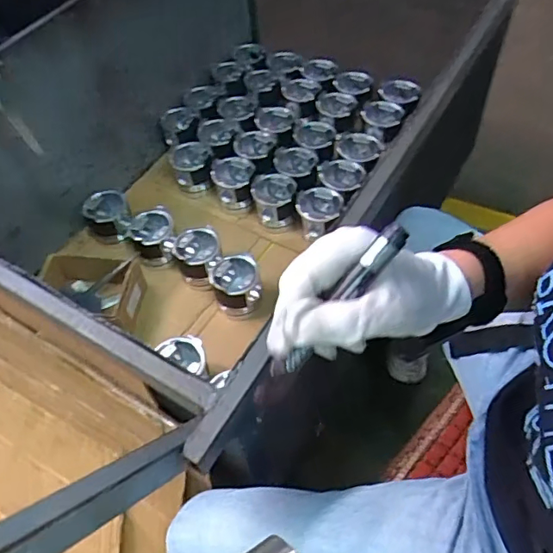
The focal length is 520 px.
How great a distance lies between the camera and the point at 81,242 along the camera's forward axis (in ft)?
3.874

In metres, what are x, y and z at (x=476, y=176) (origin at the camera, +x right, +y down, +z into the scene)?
(0.514, -0.259, 1.356)

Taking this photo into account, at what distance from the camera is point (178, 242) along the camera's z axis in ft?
3.543

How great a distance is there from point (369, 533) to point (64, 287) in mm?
800

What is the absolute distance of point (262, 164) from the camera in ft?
3.918

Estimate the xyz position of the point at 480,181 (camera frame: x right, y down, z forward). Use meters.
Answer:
(0.527, -0.248, 1.368)

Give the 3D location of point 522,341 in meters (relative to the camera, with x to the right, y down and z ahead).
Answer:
(0.276, 0.073, 0.600)

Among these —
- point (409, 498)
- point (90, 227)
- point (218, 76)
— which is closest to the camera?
point (409, 498)

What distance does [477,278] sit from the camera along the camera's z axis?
1.211ft

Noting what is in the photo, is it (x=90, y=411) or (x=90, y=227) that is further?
(x=90, y=227)

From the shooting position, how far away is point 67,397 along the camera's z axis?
0.768 meters

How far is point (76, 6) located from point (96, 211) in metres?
0.417

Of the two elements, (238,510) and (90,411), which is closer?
(238,510)

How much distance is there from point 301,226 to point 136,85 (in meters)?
0.636

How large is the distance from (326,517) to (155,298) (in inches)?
26.59

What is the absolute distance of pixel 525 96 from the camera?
1.256m

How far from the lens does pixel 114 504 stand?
0.384 m

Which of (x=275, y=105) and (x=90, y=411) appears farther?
(x=275, y=105)

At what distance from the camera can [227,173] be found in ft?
3.879

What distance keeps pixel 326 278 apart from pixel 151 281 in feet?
2.849

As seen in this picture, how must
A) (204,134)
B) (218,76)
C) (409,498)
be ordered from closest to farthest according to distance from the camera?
(409,498)
(204,134)
(218,76)

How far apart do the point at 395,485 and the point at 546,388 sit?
313 millimetres

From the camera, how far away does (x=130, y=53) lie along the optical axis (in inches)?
51.01
